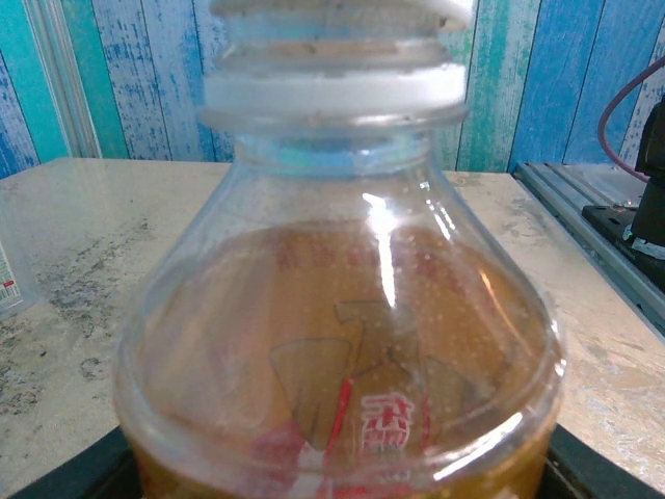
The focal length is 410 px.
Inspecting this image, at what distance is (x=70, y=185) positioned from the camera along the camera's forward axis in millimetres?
530

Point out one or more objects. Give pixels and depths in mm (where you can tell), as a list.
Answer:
- metal rail [576, 227]: 435 mm
- bottle [343, 364]

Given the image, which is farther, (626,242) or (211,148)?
(211,148)

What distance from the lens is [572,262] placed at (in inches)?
14.02

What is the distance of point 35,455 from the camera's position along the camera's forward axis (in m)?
0.188

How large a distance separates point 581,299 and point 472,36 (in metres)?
0.422

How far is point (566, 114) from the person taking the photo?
599 millimetres

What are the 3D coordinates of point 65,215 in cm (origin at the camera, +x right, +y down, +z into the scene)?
(-29.5, -3.8, 44.2)

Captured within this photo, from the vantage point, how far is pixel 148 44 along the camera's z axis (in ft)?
2.050

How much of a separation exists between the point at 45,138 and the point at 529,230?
0.714m

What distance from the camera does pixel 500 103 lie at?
60.2 centimetres

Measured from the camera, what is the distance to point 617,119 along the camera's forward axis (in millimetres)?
592

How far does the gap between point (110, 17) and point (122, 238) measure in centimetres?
43.2

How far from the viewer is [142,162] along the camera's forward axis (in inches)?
24.68

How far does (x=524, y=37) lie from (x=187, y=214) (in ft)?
1.663

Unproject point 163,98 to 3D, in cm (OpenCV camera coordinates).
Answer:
(-28.0, -24.9, 66.1)

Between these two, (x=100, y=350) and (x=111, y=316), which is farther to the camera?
(x=111, y=316)

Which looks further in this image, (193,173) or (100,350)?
(193,173)
